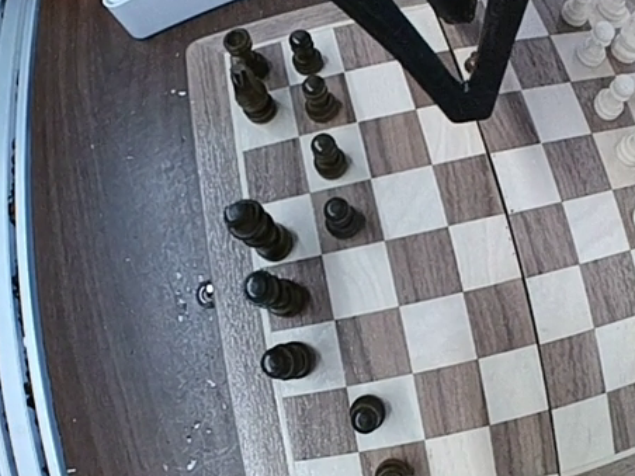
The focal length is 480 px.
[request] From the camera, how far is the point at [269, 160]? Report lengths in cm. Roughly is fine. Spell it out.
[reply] twenty-three centimetres
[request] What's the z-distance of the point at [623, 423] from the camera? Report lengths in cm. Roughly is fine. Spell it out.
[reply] eighteen centimetres
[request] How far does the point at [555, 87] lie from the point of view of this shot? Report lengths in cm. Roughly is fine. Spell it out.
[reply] twenty-two centimetres
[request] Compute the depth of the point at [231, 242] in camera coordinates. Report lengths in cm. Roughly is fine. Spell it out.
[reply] twenty-three centimetres
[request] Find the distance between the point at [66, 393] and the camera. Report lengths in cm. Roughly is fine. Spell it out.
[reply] twenty-five centimetres
